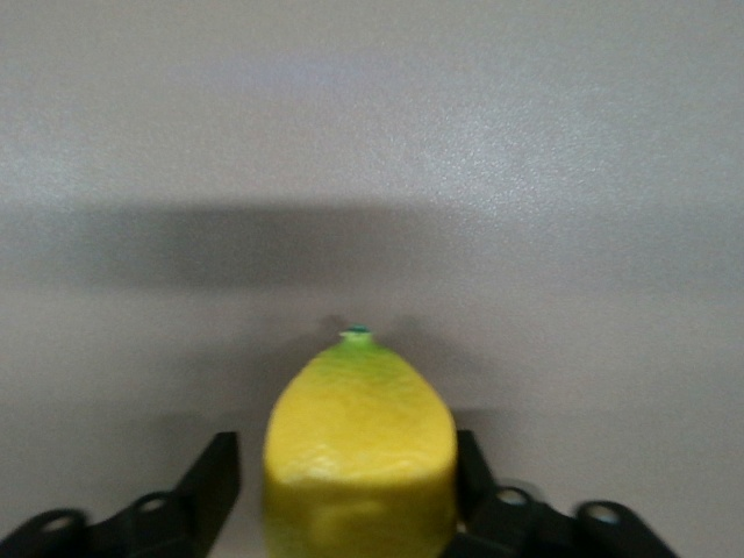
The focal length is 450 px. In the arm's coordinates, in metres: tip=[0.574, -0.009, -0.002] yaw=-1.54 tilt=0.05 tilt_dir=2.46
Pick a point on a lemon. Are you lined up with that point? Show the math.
Lemon: at (357, 443)
Going straight down, the gripper lands at: (345, 442)
Gap right in the picture ≈ 0.008 m
Gap up in the picture ≈ 0.029 m
Picture right, in the arm's axes = (cos(yaw), sin(yaw)) = (cos(-1.54), sin(-1.54)) = (0.031, -1.000)
Picture up, in the arm's axes = (-sin(yaw), cos(yaw)) = (1.000, 0.031)
Move = gap right × picture right + gap up × picture up = 0.008 × (0.031, -1.000) + 0.029 × (1.000, 0.031) = (0.029, -0.007) m
New position = tip + move = (0.574, -0.009) + (0.029, -0.007) = (0.603, -0.016) m
Length of the move = √(0.029² + (-0.007)²) = 0.030 m
Lined up (within 0.02 m)? 0.030 ≥ 0.02, so no
